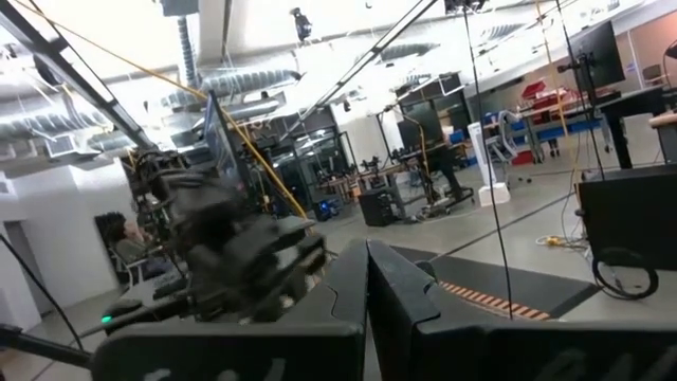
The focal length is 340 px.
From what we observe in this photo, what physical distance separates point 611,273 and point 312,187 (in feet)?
13.95

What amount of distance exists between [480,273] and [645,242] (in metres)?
0.98

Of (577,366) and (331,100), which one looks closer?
(577,366)

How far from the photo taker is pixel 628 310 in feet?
5.53

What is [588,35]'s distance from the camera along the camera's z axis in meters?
2.47

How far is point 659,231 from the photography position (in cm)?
184.5

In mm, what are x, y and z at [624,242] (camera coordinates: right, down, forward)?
(1672, 291, 1956)

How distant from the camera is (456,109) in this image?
547.4 cm

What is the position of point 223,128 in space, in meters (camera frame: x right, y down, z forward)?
(-0.371, -0.212, 1.136)

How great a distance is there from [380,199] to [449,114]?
1923 mm

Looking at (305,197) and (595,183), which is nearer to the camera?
(595,183)

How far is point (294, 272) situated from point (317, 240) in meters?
0.05

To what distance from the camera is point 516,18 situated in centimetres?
515.4

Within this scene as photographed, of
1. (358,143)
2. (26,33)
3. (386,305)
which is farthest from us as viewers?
(358,143)

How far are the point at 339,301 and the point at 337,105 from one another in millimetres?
5757

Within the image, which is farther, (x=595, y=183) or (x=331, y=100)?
(x=331, y=100)

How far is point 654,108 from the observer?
2445mm

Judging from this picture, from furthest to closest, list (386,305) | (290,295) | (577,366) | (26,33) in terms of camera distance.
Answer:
(26,33), (290,295), (386,305), (577,366)

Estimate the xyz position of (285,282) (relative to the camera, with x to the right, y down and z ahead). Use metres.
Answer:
(-0.058, 0.104, 0.397)

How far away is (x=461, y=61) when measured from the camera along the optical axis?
18.075 ft

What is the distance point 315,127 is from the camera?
18.708 ft

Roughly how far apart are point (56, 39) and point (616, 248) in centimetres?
352.8

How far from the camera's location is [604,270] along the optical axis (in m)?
2.06
